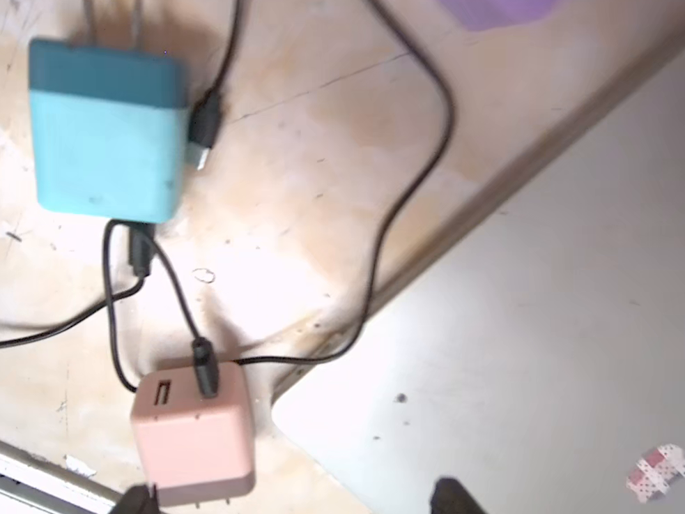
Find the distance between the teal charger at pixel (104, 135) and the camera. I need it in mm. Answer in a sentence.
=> Along the camera's viewing axis, the teal charger at pixel (104, 135) is 125 mm out.
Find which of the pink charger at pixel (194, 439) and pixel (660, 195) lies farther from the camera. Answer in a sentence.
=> Looking at the pink charger at pixel (194, 439) and pixel (660, 195), the one further back is pixel (660, 195).
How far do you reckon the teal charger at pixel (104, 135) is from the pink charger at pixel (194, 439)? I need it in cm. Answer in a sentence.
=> In the real scene, the teal charger at pixel (104, 135) and the pink charger at pixel (194, 439) are separated by 9.9 cm, point to point.
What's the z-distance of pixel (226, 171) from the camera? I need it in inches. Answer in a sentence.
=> The z-distance from the camera to pixel (226, 171) is 6.4 in.
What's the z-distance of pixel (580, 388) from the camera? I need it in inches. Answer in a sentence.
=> Pixel (580, 388) sits 8.2 in from the camera.
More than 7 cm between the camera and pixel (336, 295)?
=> Yes.
